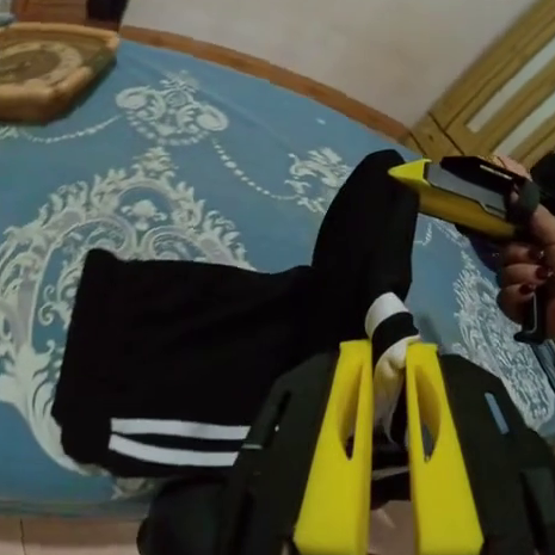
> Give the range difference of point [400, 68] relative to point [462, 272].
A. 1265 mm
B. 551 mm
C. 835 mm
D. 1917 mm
D.
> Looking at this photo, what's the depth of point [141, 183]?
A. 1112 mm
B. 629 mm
B.
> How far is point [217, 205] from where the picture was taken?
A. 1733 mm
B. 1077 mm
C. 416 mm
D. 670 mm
D.
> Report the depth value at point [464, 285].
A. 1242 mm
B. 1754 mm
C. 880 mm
C.
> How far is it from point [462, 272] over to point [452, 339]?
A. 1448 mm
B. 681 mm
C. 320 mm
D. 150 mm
C.
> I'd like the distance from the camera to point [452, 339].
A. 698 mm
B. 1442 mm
A.
